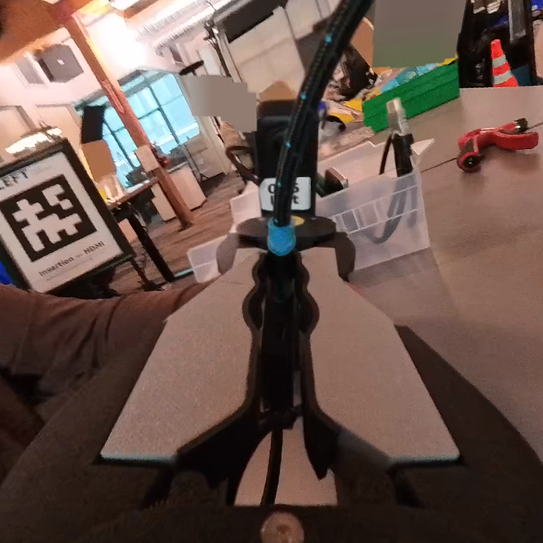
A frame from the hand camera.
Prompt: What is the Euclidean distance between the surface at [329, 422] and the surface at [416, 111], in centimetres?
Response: The distance of the surface at [329, 422] from the surface at [416, 111] is about 126.3 cm.

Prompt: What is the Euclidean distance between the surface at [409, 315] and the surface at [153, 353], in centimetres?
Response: The distance of the surface at [409, 315] from the surface at [153, 353] is about 28.1 cm.

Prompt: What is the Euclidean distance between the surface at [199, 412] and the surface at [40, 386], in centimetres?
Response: The distance of the surface at [199, 412] from the surface at [40, 386] is about 45.1 cm.

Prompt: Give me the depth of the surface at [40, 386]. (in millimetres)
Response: Relative to the camera, the surface at [40, 386] sits at a depth of 425 mm.

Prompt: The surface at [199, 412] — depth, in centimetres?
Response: The camera is separated from the surface at [199, 412] by 7.1 cm.

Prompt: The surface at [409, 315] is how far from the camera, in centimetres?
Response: The range from the camera to the surface at [409, 315] is 31.9 cm.

